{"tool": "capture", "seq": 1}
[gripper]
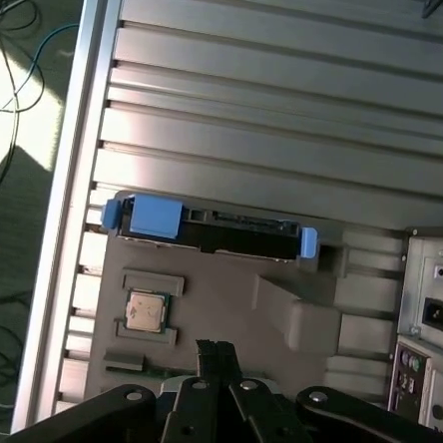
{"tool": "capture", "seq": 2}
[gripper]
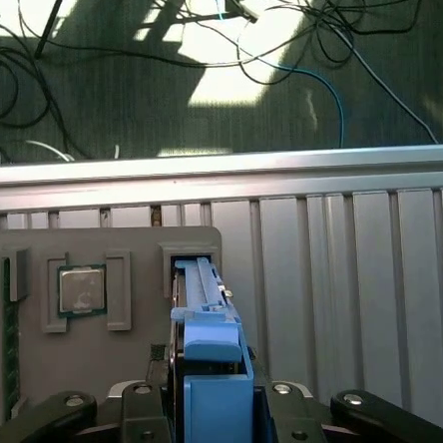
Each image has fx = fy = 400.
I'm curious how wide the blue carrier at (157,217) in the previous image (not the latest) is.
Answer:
I'd say 1 in.
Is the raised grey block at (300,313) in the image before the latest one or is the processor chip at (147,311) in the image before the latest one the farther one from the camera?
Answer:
The processor chip, I'd say.
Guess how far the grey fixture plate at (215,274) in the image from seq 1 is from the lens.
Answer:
14 in.
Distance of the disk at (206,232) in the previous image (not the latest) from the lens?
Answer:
I'd say 9 in.
